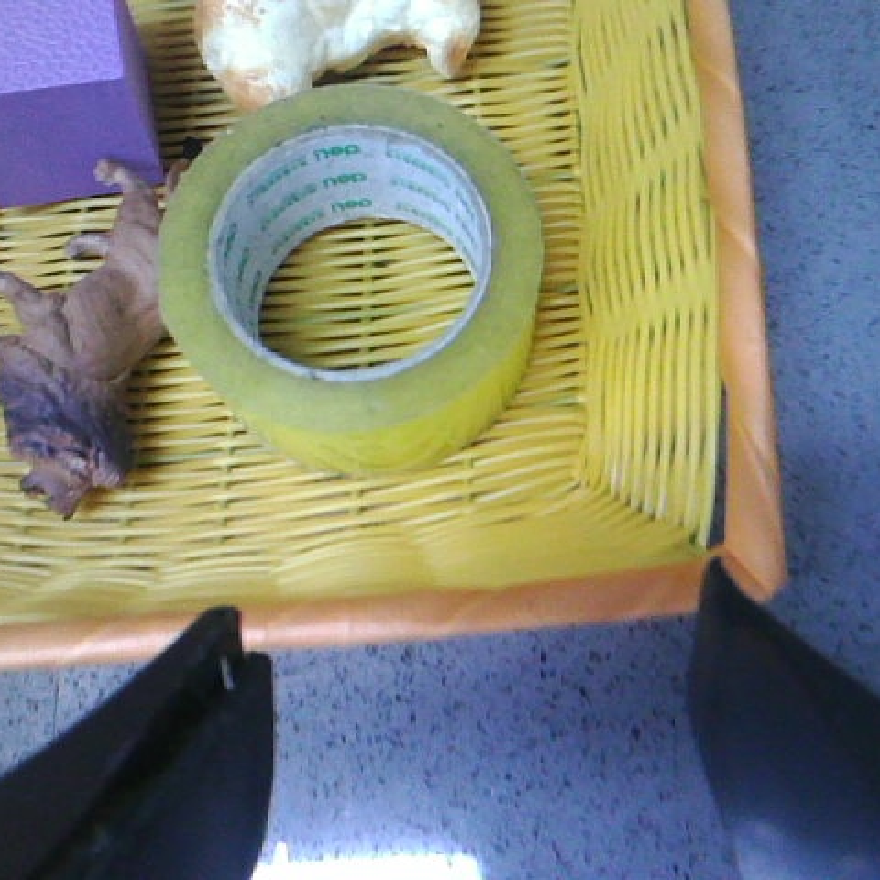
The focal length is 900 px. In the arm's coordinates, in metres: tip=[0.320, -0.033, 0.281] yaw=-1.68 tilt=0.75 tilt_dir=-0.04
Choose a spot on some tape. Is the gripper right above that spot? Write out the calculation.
Tape: pixel (329, 156)
Going straight down, the gripper lands at: (517, 739)
Gap right in the image ≈ -0.050 m
Gap up in the image ≈ 0.169 m
Image right, in the arm's axes = (cos(yaw), sin(yaw)) = (cos(-1.68), sin(-1.68)) = (-0.109, -0.994)
Image up, in the arm's axes = (-sin(yaw), cos(yaw)) = (0.994, -0.109)
Move = gap right · image right + gap up · image up = -0.050 · (-0.109, -0.994) + 0.169 · (0.994, -0.109) = (0.173, 0.031) m
New position = tip + move = (0.320, -0.033) + (0.173, 0.031) = (0.493, -0.002) m
Distance to move = √(0.173² + 0.031²) = 0.176 m
Lined up (within 0.02 m)? 0.176 ≥ 0.02, so no
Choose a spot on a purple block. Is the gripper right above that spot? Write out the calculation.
Purple block: pixel (32, 83)
Going straight down, the gripper lands at: (517, 739)
Gap right in the image ≈ -0.135 m
Gap up in the image ≈ 0.184 m
Image right, in the arm's axes = (cos(yaw), sin(yaw)) = (cos(-1.68), sin(-1.68)) = (-0.109, -0.994)
Image up, in the arm's axes = (-sin(yaw), cos(yaw)) = (0.994, -0.109)
Move = gap right · image right + gap up · image up = -0.135 · (-0.109, -0.994) + 0.184 · (0.994, -0.109) = (0.198, 0.114) m
New position = tip + move = (0.320, -0.033) + (0.198, 0.114) = (0.518, 0.081) m
Distance to move = √(0.198² + 0.114²) = 0.228 m
Lined up (within 0.02 m)? 0.228 ≥ 0.02, so no
